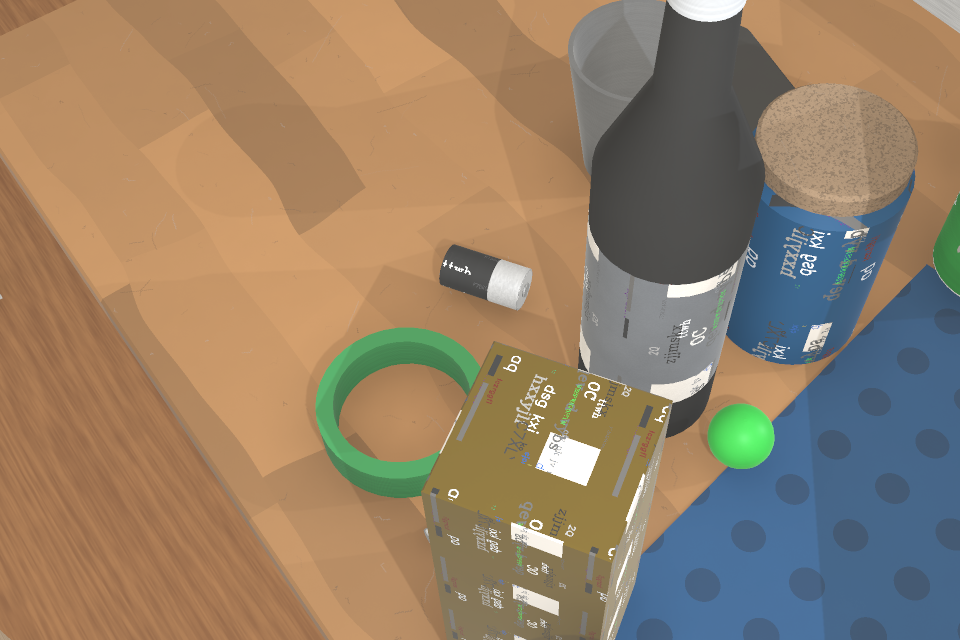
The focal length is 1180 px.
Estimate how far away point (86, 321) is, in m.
1.730
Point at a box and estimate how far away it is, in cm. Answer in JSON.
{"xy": [542, 501], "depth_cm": 42.5}
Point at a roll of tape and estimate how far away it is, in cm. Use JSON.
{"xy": [365, 364], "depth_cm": 67.2}
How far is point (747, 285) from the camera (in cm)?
63.3
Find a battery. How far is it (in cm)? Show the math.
Pixel: (485, 277)
Edges: (442, 262), (528, 291)
Apparent size = √((528 − 442)² + (291 − 262)²) = 91 px
True size ≈ 5.4 cm
Distance = focal length × true size / apparent size = 1180 × 5.4 / 91 = 70.0 cm
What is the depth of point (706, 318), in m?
0.559
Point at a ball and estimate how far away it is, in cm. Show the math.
Pixel: (740, 436)
Edges: (717, 412), (763, 459)
Apparent size = √((763 − 717)² + (459 − 412)²) = 66 px
True size ≈ 3.4 cm
Distance = focal length × true size / apparent size = 1180 × 3.4 / 66 = 60.8 cm
